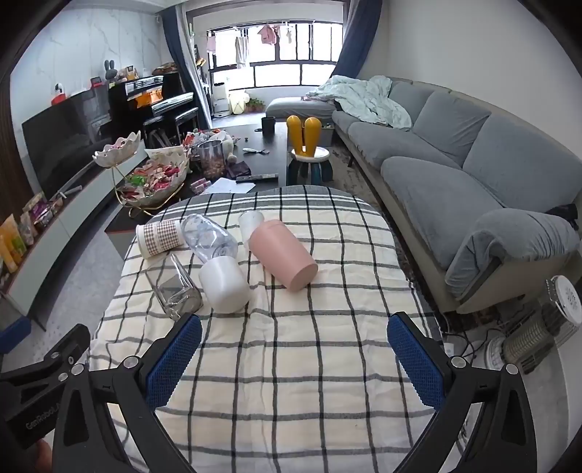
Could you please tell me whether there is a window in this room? Yes, there is.
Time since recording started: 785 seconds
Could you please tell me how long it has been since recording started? 785 seconds
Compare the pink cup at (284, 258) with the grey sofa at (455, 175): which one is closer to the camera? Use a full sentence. In the depth comparison of the pink cup at (284, 258) and the grey sofa at (455, 175), the closer one is the pink cup.
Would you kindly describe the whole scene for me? A table covered with a checked cloth stands in a living room, with several cups lying on their sides on it. A grey sofa runs along the right wall, a dark television is on the left, and clothes hang by a bright window at the back. Black gripper jaws with blue pads reach in from the bottom of the view.
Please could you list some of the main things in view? Cups, a checked tablecloth, a sofa, a television, curtains, hanging clothes, gripper jaws
